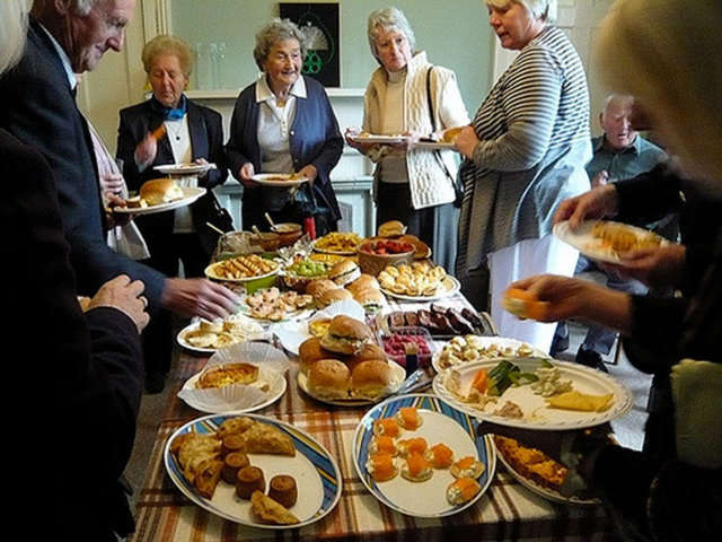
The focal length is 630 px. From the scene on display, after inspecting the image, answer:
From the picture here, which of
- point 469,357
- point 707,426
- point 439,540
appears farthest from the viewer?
point 469,357

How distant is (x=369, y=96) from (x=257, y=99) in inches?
22.5

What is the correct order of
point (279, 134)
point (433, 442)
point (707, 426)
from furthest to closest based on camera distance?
point (279, 134), point (433, 442), point (707, 426)

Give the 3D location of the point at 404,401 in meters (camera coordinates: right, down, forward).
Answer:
(0.09, 0.28, 1.35)

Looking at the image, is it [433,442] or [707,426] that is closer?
[707,426]

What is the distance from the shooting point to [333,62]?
429 cm

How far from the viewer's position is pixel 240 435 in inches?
46.6

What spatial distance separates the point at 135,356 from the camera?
0.92 metres

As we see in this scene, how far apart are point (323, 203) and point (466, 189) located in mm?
905

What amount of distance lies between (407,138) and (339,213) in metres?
0.66

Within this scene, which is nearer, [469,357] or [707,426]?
[707,426]

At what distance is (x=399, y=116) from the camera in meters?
3.14

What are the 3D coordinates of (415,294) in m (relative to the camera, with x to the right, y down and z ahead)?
(0.18, 0.08, 2.03)

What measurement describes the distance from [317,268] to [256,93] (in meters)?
1.41

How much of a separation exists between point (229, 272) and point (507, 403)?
1.23 m

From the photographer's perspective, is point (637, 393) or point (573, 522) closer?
point (573, 522)

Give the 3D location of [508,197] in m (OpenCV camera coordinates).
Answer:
(0.57, -0.28, 2.41)

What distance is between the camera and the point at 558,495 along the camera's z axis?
3.43ft

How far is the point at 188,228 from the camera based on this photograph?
10.5ft

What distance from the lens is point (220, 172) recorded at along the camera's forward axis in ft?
10.7

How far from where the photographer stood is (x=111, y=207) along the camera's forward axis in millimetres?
2004

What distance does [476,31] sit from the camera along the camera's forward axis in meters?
4.43

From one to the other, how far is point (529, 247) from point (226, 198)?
236 cm
